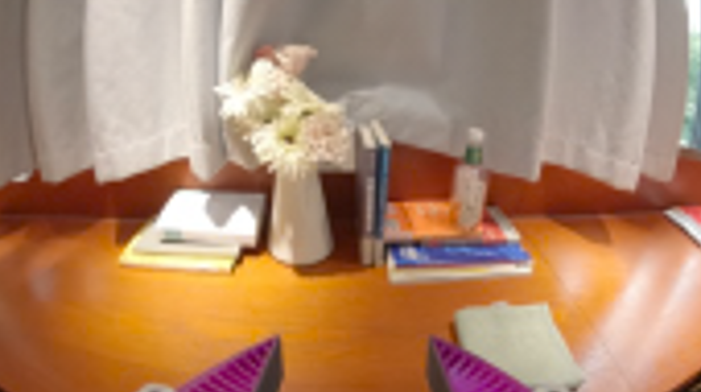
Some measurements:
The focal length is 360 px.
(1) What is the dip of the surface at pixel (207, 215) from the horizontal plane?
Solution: 8°
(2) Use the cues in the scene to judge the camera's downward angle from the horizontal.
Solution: 27°
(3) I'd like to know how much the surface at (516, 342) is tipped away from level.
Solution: 2°
